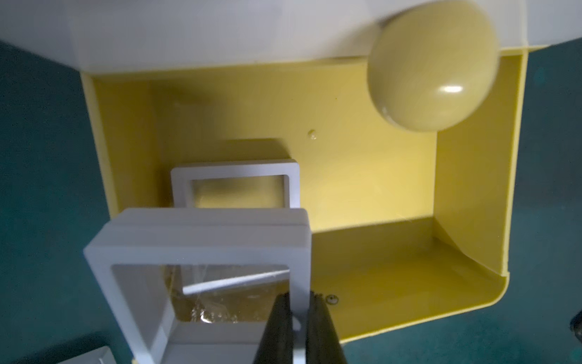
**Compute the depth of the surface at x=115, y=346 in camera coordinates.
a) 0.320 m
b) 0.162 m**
b

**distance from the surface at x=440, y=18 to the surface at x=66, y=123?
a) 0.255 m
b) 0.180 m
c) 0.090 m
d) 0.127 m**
b

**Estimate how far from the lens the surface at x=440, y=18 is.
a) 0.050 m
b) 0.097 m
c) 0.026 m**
a

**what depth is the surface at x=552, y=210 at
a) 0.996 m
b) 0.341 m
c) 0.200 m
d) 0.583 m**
c

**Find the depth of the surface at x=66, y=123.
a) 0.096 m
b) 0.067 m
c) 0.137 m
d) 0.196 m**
c

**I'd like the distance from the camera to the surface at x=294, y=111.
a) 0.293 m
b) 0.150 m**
b

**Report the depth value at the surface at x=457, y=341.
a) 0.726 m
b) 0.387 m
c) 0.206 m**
c

